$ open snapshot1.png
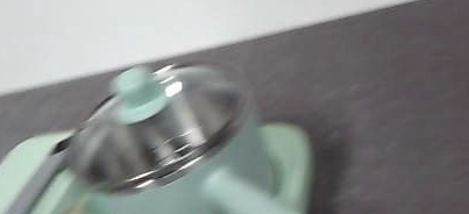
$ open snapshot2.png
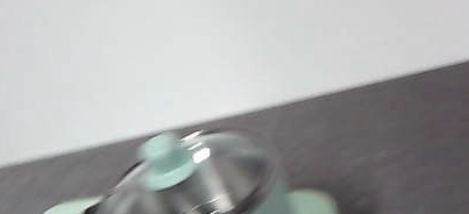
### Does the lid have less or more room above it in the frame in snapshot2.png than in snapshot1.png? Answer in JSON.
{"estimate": "more"}

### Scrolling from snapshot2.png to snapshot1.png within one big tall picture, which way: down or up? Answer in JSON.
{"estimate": "down"}

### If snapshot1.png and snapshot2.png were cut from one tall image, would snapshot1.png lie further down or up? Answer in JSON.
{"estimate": "down"}

